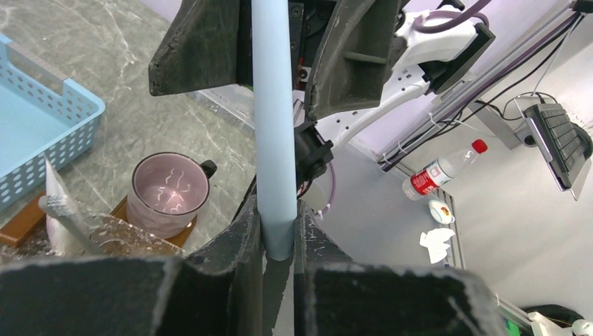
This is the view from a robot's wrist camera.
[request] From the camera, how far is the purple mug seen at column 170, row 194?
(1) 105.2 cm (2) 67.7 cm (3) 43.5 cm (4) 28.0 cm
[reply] 3
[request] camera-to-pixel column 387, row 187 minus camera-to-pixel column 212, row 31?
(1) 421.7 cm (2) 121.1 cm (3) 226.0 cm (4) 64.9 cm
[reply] 4
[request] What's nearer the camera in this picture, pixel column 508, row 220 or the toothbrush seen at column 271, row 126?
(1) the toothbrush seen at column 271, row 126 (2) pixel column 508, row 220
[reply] 1
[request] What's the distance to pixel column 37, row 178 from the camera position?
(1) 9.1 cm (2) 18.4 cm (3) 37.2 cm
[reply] 3
